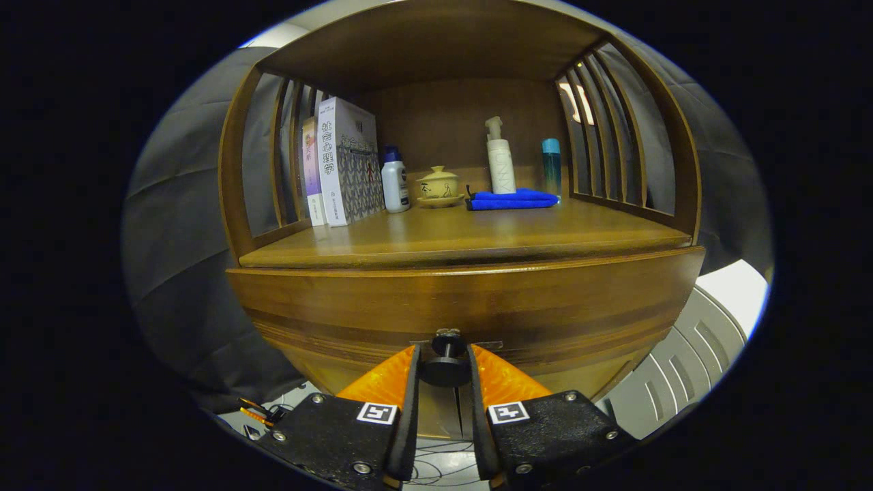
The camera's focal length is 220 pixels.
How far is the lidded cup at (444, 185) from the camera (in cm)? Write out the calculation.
Real size ≈ 6.7 cm
Edge pixels: (419, 189), (458, 184)
Size in the image = √((458 - 419)² + (189 - 184)²) = 39 px
Distance from the camera = focal length × real size / size in the image = 220 × 6.7 / 39 = 37.8 cm
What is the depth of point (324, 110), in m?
0.237
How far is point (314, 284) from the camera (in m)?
0.162
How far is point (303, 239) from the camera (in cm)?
25.3
